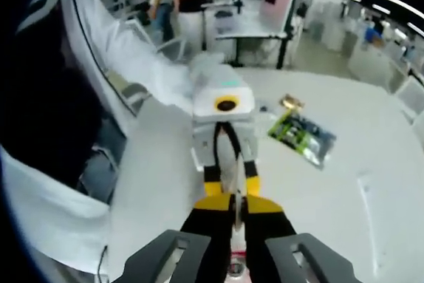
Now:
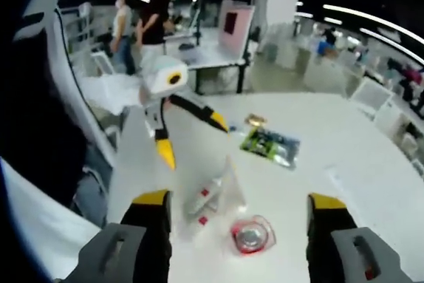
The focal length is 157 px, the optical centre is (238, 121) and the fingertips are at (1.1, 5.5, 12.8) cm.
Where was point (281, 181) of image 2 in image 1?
[308, 180]
